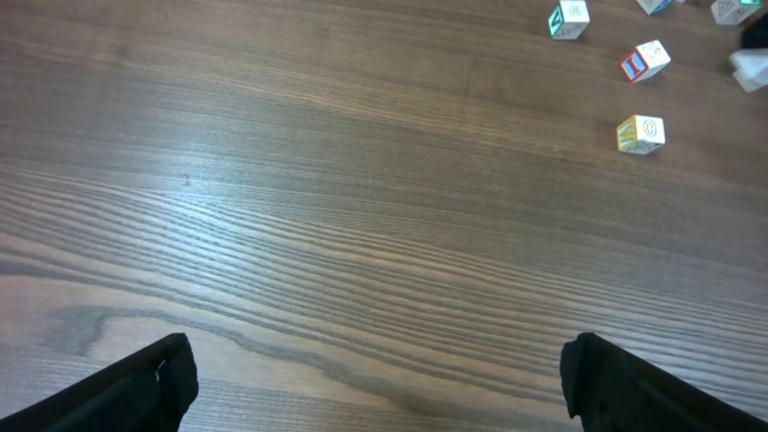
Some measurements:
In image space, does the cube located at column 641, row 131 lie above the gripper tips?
Yes.
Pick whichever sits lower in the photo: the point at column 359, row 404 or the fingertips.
The point at column 359, row 404 is lower in the photo.
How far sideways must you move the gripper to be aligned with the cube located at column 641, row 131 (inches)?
10.4 in right, approximately.
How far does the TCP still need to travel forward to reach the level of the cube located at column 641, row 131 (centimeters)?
Close to 32.6 cm.
